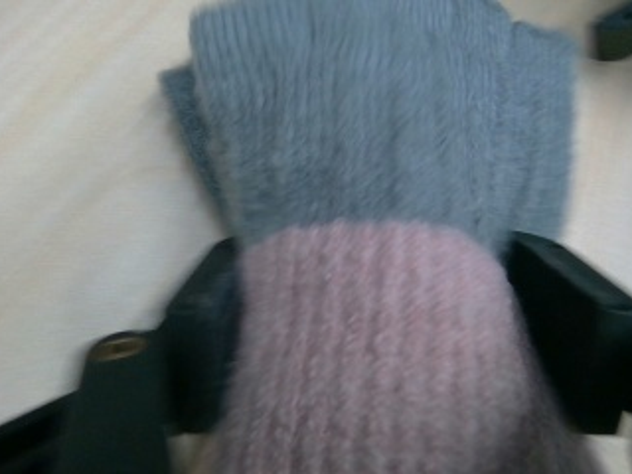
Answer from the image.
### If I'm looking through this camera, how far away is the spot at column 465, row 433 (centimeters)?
6.4 cm

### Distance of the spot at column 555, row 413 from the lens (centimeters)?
6.9 cm

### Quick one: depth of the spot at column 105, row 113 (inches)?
4.9 in

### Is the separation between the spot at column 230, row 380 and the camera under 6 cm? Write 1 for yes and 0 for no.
0

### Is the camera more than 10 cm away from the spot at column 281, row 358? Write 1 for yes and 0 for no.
0

